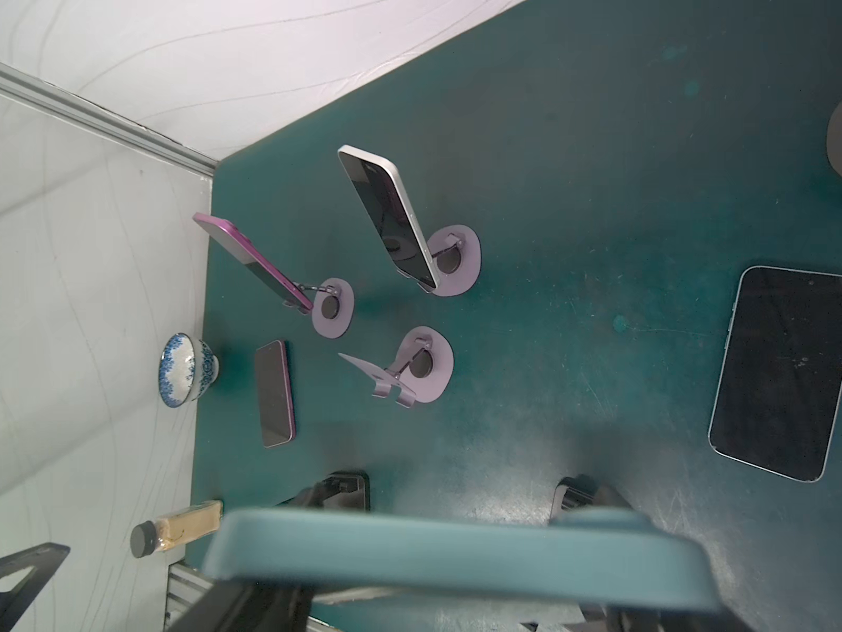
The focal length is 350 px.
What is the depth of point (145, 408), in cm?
63.5
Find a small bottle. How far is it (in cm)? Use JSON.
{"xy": [178, 527], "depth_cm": 53.7}
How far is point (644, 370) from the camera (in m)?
0.33
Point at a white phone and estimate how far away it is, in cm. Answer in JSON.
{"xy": [371, 172], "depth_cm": 29.0}
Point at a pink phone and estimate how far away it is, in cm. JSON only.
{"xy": [220, 229], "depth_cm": 35.3}
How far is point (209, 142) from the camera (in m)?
0.70
